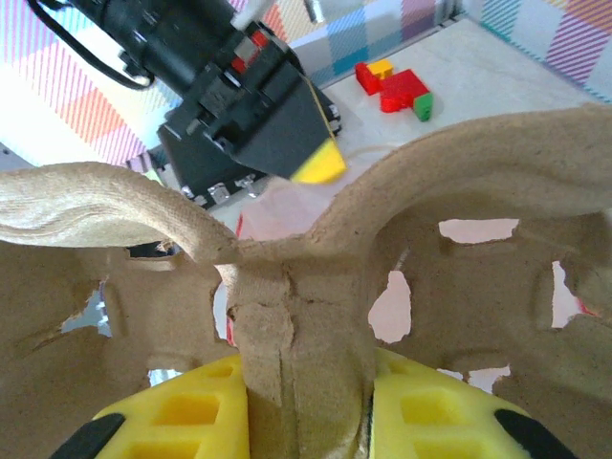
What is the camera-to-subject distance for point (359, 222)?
0.216 feet

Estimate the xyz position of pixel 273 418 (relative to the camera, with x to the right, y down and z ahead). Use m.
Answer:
(-0.005, 0.035, 0.070)

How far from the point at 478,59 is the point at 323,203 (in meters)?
0.423

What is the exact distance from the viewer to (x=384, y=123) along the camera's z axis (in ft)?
2.218

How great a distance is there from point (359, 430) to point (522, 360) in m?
0.059

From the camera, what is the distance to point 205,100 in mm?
182

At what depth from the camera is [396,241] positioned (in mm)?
95

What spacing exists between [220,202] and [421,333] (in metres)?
0.580

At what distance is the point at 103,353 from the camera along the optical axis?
4.85 inches

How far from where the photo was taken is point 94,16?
0.186m

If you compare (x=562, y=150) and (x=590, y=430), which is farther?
(x=590, y=430)

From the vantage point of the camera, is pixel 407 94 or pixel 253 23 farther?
pixel 407 94

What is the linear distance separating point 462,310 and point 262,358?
6.1cm

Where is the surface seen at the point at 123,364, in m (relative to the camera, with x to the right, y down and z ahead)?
(-0.058, 0.044, 0.122)

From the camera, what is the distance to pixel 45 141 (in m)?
0.669

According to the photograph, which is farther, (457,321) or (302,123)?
(302,123)

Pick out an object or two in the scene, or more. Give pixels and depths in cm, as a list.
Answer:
- pulp carrier (478, 191): 7.7 cm

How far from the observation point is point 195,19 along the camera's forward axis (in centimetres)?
18.7
